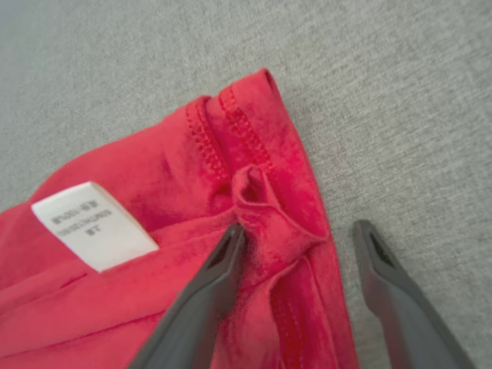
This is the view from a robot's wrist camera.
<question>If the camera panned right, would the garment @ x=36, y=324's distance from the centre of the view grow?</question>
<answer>yes</answer>
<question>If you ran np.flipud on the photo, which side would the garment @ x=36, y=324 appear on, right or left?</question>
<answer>left</answer>
